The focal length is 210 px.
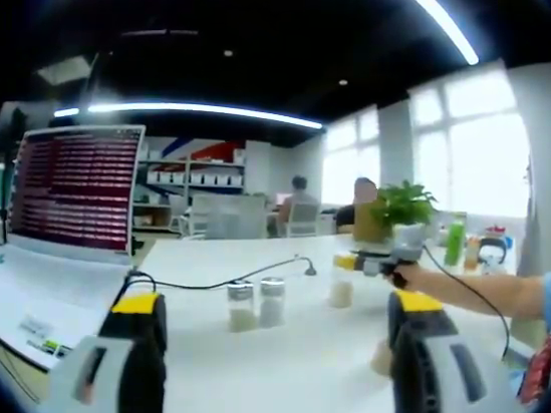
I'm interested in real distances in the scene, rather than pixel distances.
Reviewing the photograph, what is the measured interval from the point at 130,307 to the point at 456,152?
2840mm

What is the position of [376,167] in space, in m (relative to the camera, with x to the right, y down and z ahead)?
(1.595, -0.607, 3.009)

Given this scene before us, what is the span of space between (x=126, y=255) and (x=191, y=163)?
4.758 metres

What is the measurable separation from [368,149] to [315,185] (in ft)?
5.400

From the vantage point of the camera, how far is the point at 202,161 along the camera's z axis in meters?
4.612

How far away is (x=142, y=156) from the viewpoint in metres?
4.059

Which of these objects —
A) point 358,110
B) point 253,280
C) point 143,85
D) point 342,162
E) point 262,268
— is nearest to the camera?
point 253,280

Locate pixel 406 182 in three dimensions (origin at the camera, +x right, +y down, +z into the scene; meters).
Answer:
(0.724, -0.129, 0.994)

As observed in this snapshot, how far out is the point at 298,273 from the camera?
662mm

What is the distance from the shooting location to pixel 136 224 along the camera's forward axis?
4050 mm

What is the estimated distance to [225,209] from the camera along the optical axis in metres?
1.603

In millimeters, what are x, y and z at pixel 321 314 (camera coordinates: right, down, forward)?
(96, 227, 395)

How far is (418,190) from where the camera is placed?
3.023 ft

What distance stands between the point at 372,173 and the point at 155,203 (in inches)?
175.72

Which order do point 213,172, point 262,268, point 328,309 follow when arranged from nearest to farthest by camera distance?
point 328,309 → point 262,268 → point 213,172

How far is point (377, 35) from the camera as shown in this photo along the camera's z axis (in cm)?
142.5

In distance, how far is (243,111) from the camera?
3.421 meters

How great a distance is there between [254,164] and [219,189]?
1.048 m

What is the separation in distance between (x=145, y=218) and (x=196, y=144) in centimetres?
212.5

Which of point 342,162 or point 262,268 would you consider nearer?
point 262,268

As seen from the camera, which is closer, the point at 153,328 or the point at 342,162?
the point at 153,328

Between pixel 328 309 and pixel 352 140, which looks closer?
pixel 328 309

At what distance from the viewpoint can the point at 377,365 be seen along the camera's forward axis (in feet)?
0.709
